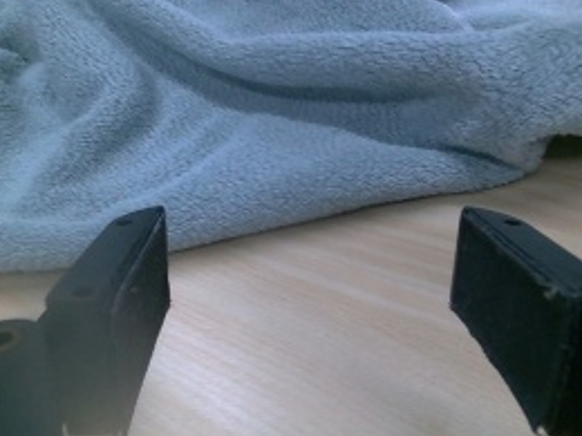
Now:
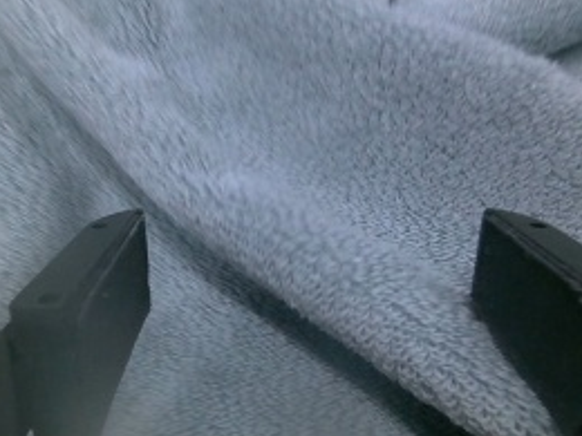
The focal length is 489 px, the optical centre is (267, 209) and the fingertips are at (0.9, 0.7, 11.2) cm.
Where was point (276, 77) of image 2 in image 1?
[262, 11]
